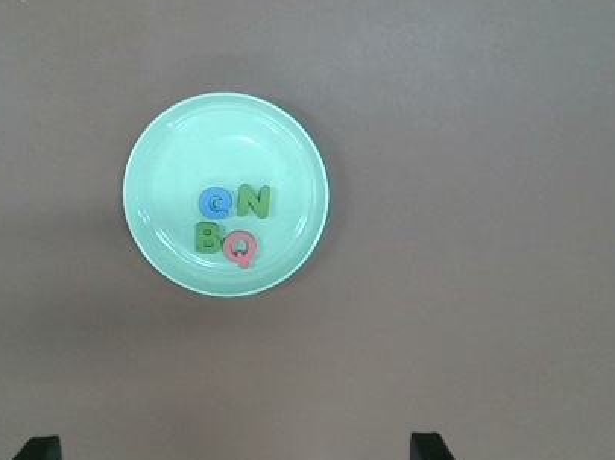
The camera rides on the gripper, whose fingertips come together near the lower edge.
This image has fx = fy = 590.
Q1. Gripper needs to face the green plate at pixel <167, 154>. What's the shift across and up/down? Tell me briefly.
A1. Move the gripper 9.1 cm left and 8.6 cm up.

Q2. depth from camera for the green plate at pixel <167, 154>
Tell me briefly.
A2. It's about 58.1 cm away.

